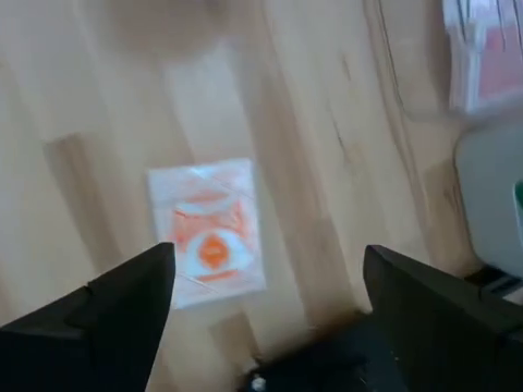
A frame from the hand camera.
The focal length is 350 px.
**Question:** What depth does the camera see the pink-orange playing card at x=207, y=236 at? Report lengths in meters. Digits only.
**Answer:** 0.248

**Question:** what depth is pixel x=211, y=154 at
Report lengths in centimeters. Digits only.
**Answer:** 24.4

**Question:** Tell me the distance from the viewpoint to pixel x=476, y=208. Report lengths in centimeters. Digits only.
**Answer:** 29.5

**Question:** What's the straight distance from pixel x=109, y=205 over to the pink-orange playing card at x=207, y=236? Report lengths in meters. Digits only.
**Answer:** 0.069

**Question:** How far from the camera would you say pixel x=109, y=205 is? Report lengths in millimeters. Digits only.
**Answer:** 225

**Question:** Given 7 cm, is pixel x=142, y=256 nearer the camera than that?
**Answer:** no

